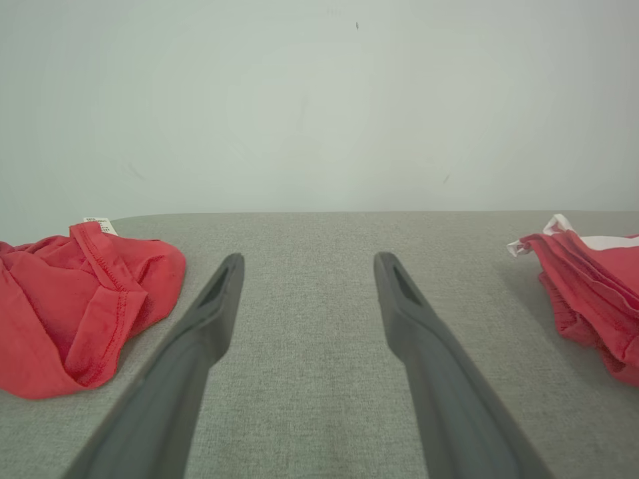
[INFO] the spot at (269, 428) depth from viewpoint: 0.188 meters
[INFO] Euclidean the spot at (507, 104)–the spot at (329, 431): 0.614 meters
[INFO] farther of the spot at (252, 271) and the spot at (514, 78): the spot at (514, 78)
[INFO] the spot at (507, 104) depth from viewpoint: 0.577 meters
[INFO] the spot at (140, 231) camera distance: 0.424 meters
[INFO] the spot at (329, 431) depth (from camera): 0.187 meters
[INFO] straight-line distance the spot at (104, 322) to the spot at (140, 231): 0.229 meters
